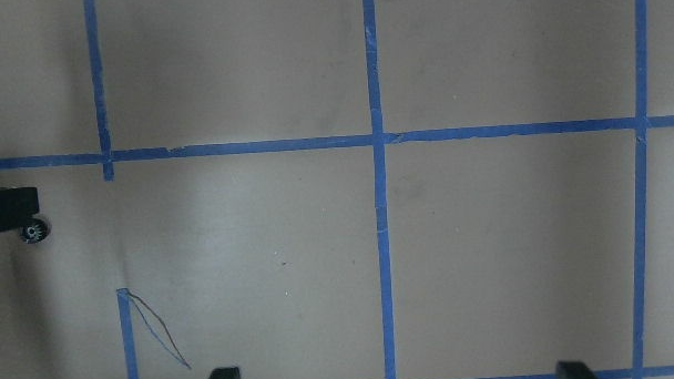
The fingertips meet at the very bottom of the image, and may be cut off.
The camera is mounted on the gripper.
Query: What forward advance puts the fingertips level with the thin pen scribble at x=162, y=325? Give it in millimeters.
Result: 317 mm
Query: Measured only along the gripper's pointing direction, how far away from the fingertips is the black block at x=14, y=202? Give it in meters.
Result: 0.197 m
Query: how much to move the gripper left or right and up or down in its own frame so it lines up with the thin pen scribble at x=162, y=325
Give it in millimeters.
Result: left 197 mm, then down 105 mm
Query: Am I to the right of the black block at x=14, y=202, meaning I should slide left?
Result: yep
